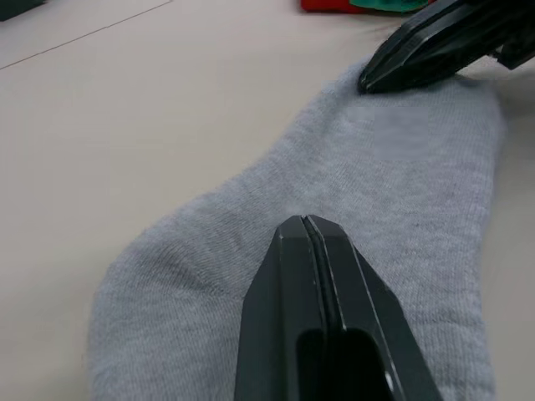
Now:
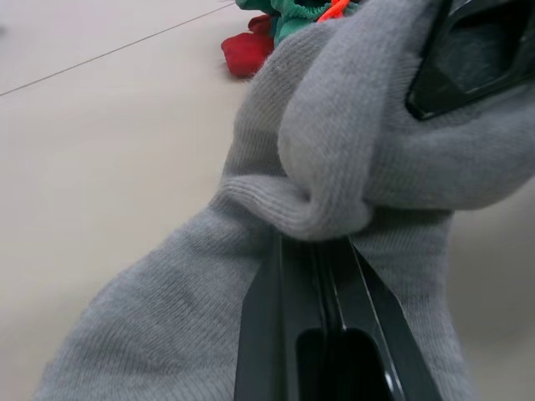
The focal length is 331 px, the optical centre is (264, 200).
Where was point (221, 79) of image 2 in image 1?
[294, 17]
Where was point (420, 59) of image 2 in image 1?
out of view
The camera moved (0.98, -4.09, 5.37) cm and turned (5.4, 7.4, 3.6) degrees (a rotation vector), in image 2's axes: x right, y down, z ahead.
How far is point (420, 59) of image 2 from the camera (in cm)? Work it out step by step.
In image 1: out of view, so can't triangulate
Depth by eye ≈ 5.8 cm
